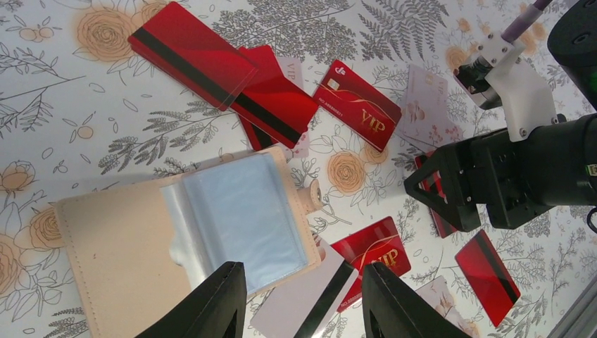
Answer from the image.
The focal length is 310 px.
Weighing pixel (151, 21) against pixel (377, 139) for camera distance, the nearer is pixel (151, 21).
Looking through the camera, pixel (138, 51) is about 23 cm away.
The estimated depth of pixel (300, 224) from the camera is 25 cm.
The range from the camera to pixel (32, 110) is 20 cm.
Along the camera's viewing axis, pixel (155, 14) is 24 cm out.
